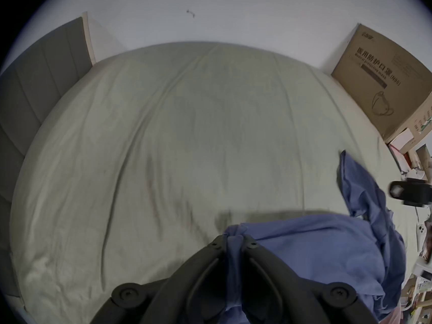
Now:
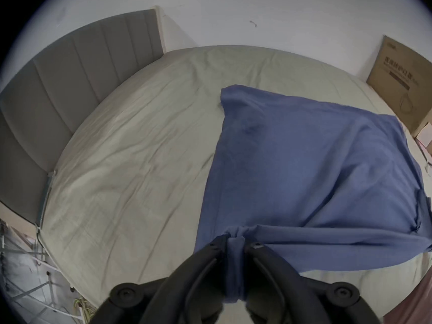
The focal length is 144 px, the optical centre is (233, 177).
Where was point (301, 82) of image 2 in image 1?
[228, 103]
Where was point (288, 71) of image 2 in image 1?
[214, 82]
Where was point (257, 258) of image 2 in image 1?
on the gripper
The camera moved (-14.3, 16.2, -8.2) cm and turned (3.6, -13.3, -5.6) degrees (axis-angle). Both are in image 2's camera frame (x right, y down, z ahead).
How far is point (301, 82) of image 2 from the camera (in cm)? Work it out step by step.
In image 1: (228, 103)
Lens distortion: too large to triangulate
Depth ≈ 34.7 cm
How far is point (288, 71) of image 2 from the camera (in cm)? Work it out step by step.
In image 1: (214, 82)
Lens distortion: too large to triangulate
Depth ≈ 39.1 cm
